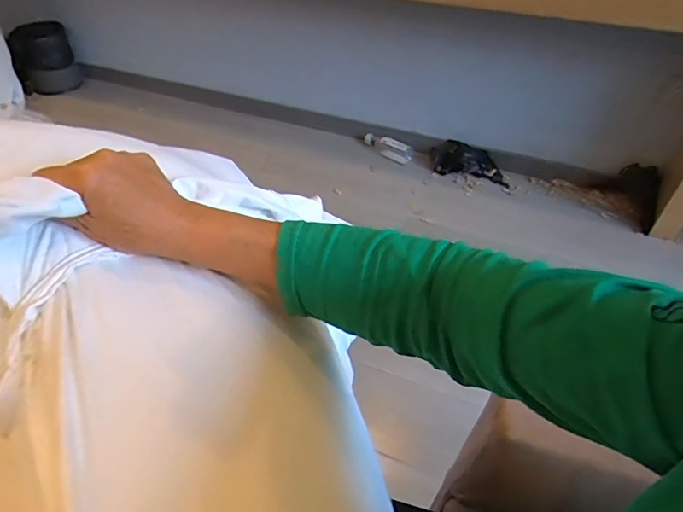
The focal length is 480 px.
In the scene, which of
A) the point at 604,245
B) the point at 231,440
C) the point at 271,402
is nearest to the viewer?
the point at 231,440

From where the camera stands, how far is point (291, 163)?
6.481 feet

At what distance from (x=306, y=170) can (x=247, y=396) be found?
166.5 cm

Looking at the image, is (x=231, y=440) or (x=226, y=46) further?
(x=226, y=46)

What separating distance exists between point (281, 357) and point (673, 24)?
43.84 inches

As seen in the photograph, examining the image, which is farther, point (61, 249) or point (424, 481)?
point (424, 481)

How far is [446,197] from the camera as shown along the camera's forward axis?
1.663 m

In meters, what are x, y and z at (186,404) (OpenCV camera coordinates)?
(-0.103, 0.097, 0.314)

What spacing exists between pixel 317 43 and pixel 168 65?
2.653 feet

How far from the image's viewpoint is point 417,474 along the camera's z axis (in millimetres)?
1083

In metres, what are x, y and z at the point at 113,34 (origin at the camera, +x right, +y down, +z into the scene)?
(-0.956, -0.929, 1.961)

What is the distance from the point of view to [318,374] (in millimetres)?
423

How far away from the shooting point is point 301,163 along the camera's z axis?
197.7 cm

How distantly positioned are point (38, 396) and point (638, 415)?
351 millimetres

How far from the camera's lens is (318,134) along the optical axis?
1.992 meters

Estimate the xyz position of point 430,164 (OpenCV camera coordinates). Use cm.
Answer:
(31.7, -33.0, 174.8)

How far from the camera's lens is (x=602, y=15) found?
118.3 centimetres

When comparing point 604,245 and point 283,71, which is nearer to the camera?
point 604,245

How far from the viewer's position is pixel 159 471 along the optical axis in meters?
0.284

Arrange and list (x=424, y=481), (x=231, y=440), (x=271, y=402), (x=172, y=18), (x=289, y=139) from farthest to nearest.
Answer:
(x=289, y=139) > (x=172, y=18) > (x=424, y=481) > (x=271, y=402) > (x=231, y=440)

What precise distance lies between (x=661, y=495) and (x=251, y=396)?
0.240 meters

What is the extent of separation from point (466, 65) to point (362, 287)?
4.001 feet

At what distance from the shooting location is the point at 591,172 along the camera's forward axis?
5.504 feet
